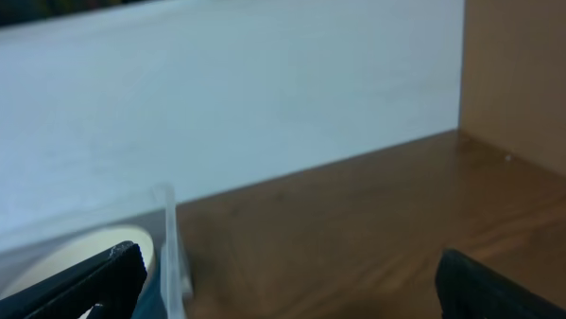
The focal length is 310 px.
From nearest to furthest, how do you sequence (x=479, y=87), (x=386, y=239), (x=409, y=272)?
(x=409, y=272)
(x=386, y=239)
(x=479, y=87)

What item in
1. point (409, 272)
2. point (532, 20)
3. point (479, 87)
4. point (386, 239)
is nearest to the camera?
point (409, 272)

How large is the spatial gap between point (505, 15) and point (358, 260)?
497 millimetres

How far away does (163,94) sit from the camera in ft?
1.76

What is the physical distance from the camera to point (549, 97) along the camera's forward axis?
19.32 inches

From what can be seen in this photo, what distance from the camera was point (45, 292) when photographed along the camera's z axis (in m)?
0.07

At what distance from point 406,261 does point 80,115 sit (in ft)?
1.84

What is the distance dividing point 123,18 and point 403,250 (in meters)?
0.55

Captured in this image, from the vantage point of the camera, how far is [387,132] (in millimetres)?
677

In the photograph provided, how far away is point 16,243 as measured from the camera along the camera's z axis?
0.58 metres

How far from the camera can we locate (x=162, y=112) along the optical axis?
21.61 inches

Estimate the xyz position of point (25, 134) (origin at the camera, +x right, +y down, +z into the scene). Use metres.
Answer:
(-0.433, -0.041, 0.515)

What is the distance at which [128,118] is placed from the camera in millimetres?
540

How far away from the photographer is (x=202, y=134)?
0.58 meters

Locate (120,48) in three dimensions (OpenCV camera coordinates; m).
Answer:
(-0.263, -0.179, 0.494)

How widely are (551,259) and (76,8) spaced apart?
0.75 meters

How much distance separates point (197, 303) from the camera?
40.7 centimetres

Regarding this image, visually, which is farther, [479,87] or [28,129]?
[479,87]

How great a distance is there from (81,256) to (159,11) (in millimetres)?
375

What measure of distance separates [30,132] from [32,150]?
0.03 metres

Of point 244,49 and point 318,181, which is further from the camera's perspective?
point 318,181

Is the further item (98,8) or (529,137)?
(529,137)

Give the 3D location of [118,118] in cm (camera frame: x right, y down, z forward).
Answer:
(-28.8, -7.1, 53.7)
